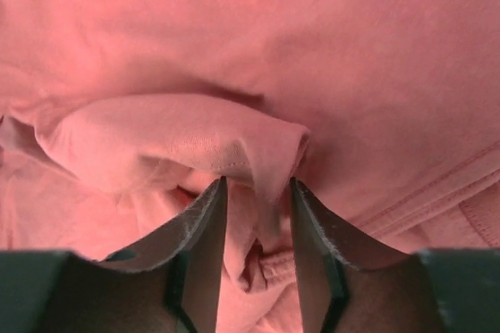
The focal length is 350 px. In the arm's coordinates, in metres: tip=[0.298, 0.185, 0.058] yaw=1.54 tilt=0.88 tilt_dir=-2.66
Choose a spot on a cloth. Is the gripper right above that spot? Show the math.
Cloth: at (368, 62)
Spot straight below the gripper: (257, 188)
Error right in the image ≈ 0.034 m
Error up in the image ≈ 0.054 m
Image right, in the arm's axes = (cos(yaw), sin(yaw)) = (cos(1.54), sin(1.54)) = (0.031, 1.000)
Image up, in the arm's axes = (-sin(yaw), cos(yaw)) = (-1.000, 0.031)
Move = error right × image right + error up × image up = 0.034 × (0.031, 1.000) + 0.054 × (-1.000, 0.031) = (-0.053, 0.036) m
Target = tip + move = (0.298, 0.185) + (-0.053, 0.036) = (0.245, 0.221) m
Distance to move = √((-0.053)² + 0.036²) = 0.064 m
Lined up (within 0.02 m)? 0.064 ≥ 0.02, so no
